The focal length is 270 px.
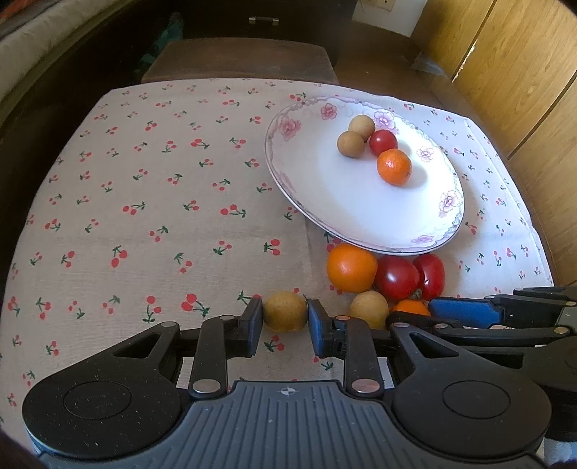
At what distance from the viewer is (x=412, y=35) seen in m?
0.927

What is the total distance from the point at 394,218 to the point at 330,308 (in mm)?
98

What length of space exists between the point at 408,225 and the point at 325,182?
0.261 feet

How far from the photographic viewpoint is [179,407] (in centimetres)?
5.1

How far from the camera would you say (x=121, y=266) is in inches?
6.47

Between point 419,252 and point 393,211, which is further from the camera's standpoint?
point 393,211

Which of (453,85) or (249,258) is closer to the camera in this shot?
(249,258)

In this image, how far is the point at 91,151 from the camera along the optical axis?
0.208 meters

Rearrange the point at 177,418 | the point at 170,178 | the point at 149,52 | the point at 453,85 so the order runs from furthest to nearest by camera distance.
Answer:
the point at 453,85
the point at 149,52
the point at 170,178
the point at 177,418

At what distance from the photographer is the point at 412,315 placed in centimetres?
13.9

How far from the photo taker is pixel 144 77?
28.1cm

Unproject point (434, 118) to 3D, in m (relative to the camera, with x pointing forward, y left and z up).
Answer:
(0.321, -0.215, 0.183)

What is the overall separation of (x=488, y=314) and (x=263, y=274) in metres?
0.151

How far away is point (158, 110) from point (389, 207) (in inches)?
10.34

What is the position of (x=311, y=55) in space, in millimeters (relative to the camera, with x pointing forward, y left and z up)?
(357, -39, 302)

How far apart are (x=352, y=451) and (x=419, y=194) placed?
0.241 m

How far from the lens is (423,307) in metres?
0.164

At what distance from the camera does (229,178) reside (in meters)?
0.218

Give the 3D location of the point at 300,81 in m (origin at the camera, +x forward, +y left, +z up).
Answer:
(0.310, -0.018, 0.214)

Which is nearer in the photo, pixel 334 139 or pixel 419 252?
pixel 419 252

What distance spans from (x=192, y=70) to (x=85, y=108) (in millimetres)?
172

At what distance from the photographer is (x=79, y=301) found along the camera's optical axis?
145mm

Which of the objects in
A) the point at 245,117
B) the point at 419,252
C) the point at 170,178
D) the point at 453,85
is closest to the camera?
the point at 419,252
